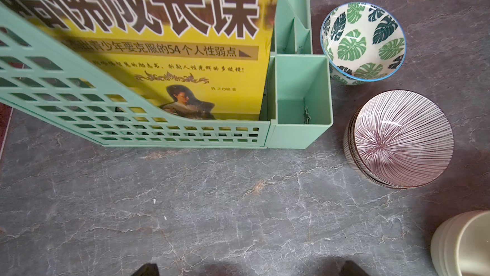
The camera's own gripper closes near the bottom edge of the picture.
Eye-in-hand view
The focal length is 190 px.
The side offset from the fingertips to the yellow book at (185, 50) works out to 4.4 centimetres to the left.
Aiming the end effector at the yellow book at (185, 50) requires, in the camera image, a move up.
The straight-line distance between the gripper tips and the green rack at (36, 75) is 19.6 centimetres.
